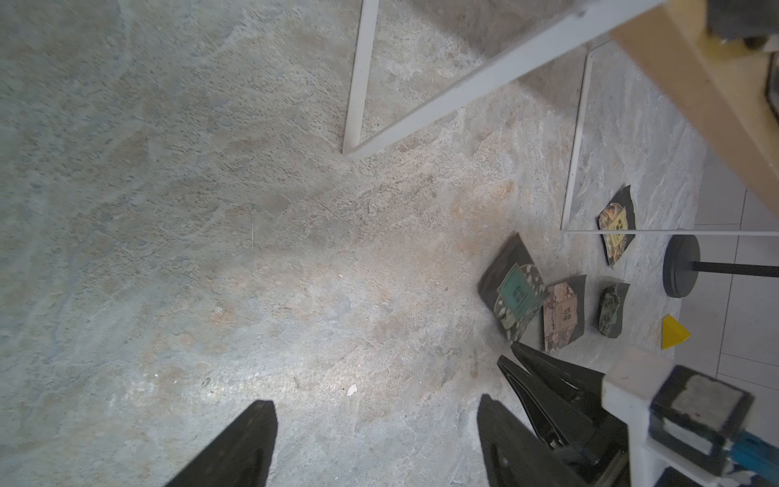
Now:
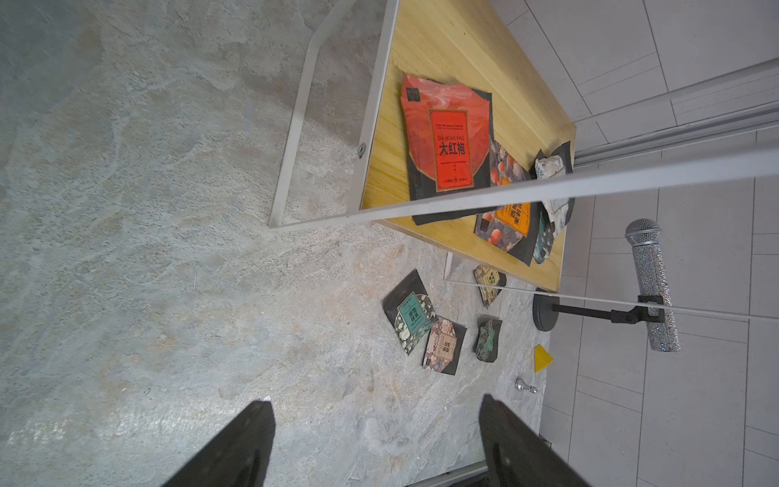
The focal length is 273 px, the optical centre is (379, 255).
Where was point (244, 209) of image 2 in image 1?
[308, 128]
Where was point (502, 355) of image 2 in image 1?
[626, 329]
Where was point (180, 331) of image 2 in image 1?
[240, 301]
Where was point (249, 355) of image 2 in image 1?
[328, 332]
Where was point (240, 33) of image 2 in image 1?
out of view
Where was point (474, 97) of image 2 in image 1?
out of view
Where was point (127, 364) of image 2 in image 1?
[177, 346]
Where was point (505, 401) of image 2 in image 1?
[626, 386]
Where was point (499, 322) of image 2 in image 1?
[626, 286]
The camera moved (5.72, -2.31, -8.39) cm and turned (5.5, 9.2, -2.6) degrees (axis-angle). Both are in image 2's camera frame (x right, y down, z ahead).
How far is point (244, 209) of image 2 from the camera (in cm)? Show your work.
Same point in image 1: (308, 128)
Lens distortion: small
Corrected for the turn = (308, 128) rotated by (-5.5, -9.2, 2.6) degrees = (268, 149)
Disparity in y = 149 - 209 = -60 px
Pixels from centre = 149 - 255 = -106 px
Depth = (focal length * move down - pixels from centre * move ahead) / disparity = (273 * (-2.31) - (-106) * (-8.39)) / (-60) = (-630.63 - 889.34) / (-60) = -1519.97 / (-60) = 25.3 cm
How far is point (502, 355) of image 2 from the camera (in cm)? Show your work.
Same point in image 1: (626, 329)
Lens distortion: small
Corrected for the turn = (626, 329) rotated by (-5.5, -9.2, 2.6) degrees = (558, 357)
Disparity in x = 558 - 502 = 56 px
Pixels from centre = 558 - 379 = 179 px
Depth = (focal length * move right - pixels from centre * move ahead) / disparity = (273 * 5.72 - 179 * (-8.39)) / 56 = (1561.56 - (-1501.81)) / 56 = 3063.37 / 56 = 54.7 cm
